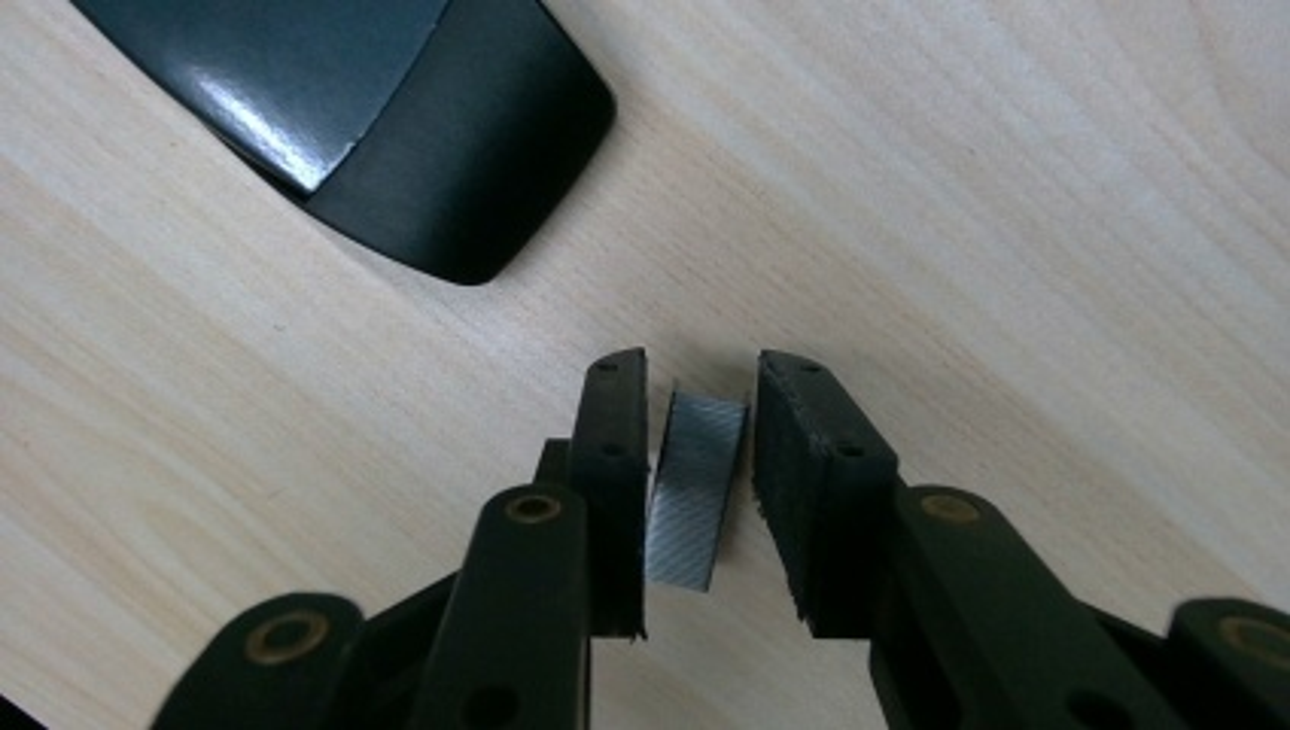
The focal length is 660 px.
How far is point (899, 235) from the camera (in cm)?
10.6
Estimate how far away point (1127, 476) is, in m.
0.11
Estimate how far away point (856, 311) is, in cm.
11.0
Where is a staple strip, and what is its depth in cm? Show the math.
Location: (695, 491)
Edges: (674, 584), (712, 396)
Apparent size = sqrt((712 - 674)^2 + (584 - 396)^2) = 192 px
True size: about 2.9 cm
Depth = focal length * true size / apparent size = 660 * 2.9 / 192 = 10.0 cm
